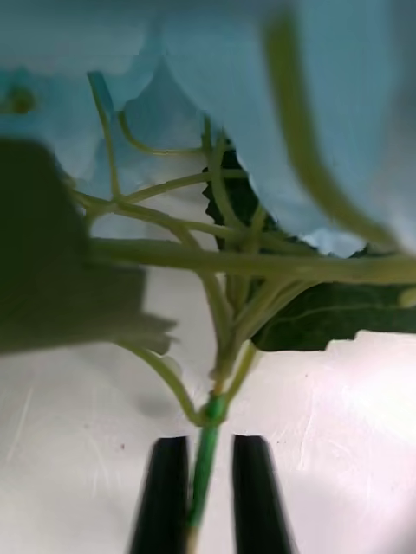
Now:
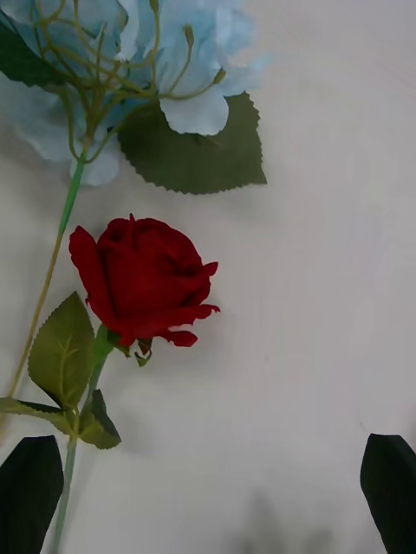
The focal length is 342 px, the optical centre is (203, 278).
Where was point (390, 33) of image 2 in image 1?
out of view
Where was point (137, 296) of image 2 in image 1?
out of view
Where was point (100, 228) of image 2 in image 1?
out of view
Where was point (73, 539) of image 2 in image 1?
out of view
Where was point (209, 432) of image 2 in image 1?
out of view
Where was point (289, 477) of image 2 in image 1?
out of view
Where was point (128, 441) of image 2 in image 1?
out of view
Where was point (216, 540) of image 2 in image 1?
out of view
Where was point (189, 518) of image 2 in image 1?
out of view
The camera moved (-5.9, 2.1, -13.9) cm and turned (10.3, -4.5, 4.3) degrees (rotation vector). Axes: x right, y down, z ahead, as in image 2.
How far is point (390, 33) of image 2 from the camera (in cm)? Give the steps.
In image 1: out of view, so can't triangulate
Depth by eye ≈ 23.1 cm
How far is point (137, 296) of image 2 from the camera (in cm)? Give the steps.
In image 1: out of view, so can't triangulate
Depth by eye ≈ 16.1 cm
